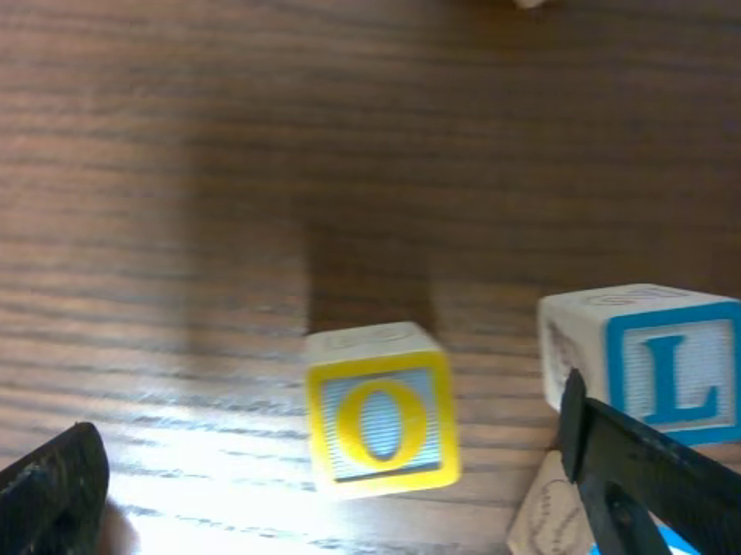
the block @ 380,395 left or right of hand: right
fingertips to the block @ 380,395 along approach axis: 1 centimeter
